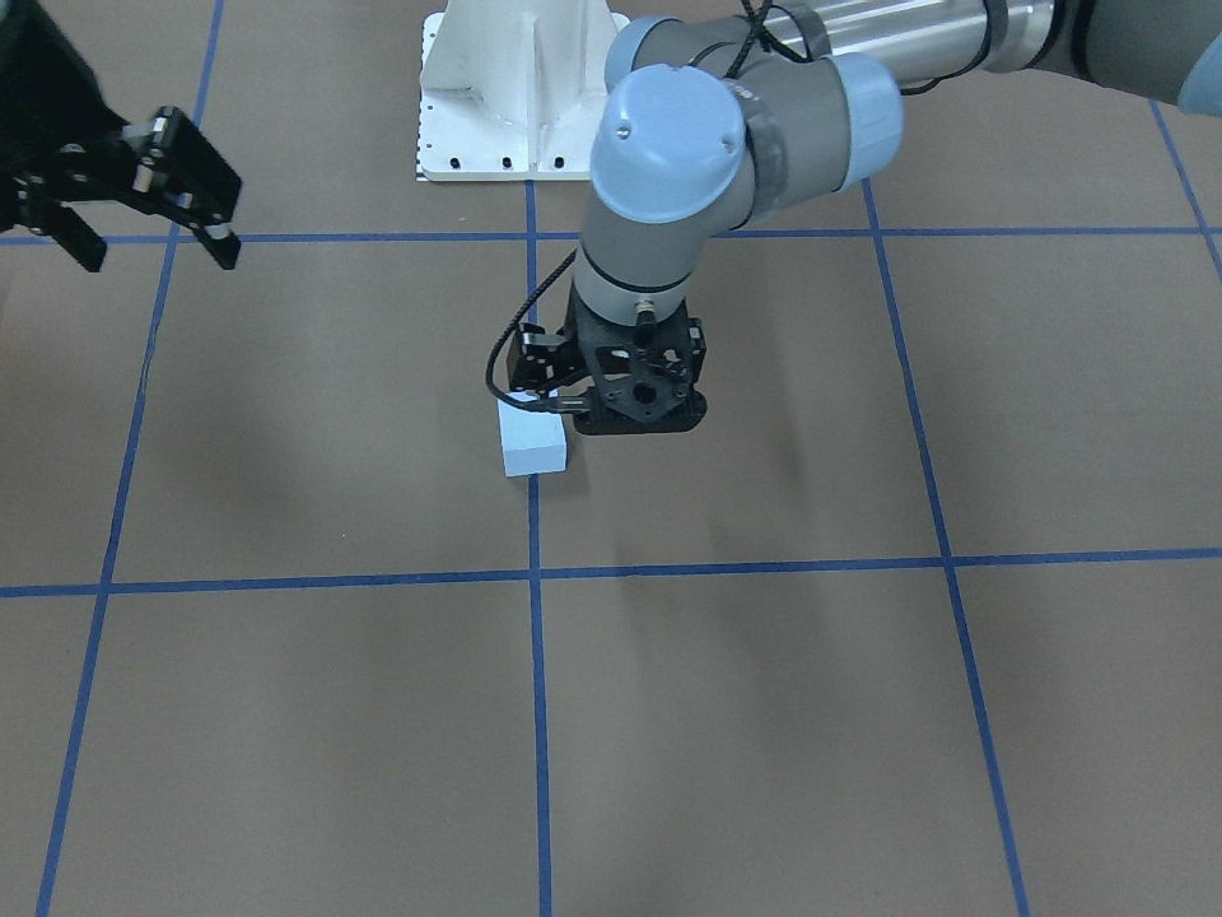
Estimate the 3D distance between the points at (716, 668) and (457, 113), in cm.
70.8
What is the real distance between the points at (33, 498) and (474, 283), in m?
0.484
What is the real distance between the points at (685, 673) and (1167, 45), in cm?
62.1
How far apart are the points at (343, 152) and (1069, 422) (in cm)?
86.8
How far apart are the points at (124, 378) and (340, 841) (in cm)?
51.2
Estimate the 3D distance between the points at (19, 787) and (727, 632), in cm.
62.0
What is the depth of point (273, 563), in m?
0.821
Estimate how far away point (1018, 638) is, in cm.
83.2
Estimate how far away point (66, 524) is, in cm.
83.6
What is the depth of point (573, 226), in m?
1.008
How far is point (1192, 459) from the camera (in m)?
0.920
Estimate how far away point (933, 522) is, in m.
0.876
